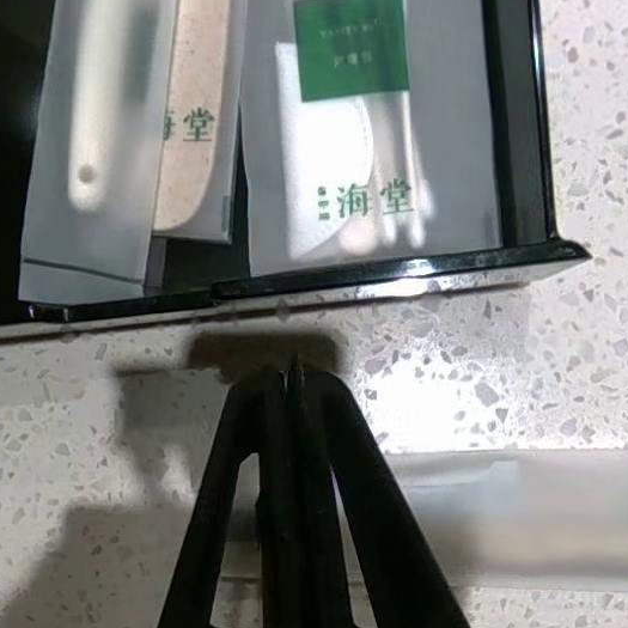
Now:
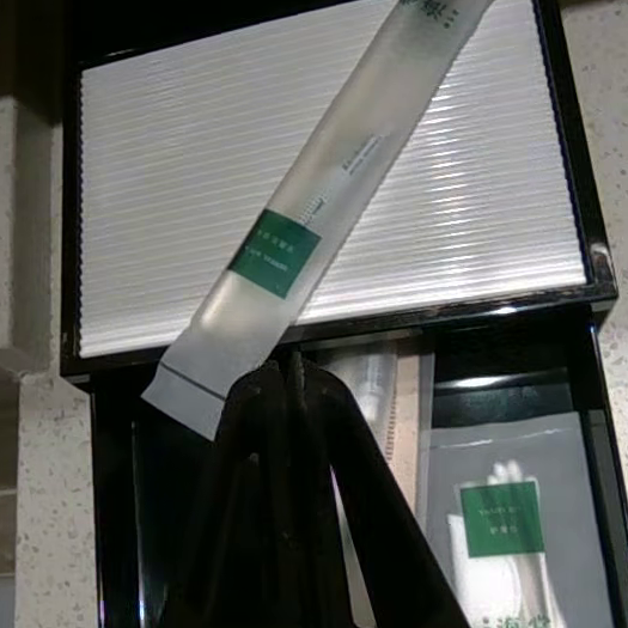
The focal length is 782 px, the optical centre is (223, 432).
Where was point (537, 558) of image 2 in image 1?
[398, 99]
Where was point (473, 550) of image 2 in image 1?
[307, 93]
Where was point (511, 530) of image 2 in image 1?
[363, 59]
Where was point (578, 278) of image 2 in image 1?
out of view
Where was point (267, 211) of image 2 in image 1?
out of view
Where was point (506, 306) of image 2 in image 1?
out of view
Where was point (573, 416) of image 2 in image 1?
out of view
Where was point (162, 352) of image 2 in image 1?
out of view
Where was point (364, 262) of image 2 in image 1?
out of view
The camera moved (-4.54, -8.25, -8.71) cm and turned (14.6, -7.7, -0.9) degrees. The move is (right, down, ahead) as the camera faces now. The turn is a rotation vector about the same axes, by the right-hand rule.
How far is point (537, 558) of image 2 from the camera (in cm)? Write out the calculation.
Match in image 1: (398, 99)
Lens distortion: small
Corrected for the turn = (398, 99) rotated by (-14.6, 7.7, 0.9) degrees = (500, 311)
Shift in y = 311 - 558 = -247 px
Pixels from centre = 311 - 432 = -121 px
Depth = (focal length * move down - pixels from centre * move ahead) / shift = (782 * (-8.25) - (-121) * (-8.71)) / (-247) = (-6451.5 - 1053.91) / (-247) = -7505.41 / (-247) = 30.4 cm
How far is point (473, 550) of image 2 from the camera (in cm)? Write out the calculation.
Match in image 1: (307, 93)
Lens distortion: small
Corrected for the turn = (307, 93) rotated by (-14.6, 7.7, 0.9) degrees = (409, 308)
Shift in y = 308 - 550 = -242 px
Pixels from centre = 308 - 432 = -124 px
Depth = (focal length * move down - pixels from centre * move ahead) / shift = (782 * (-8.25) - (-124) * (-8.71)) / (-242) = (-6451.5 - 1080.04) / (-242) = -7531.54 / (-242) = 31.1 cm
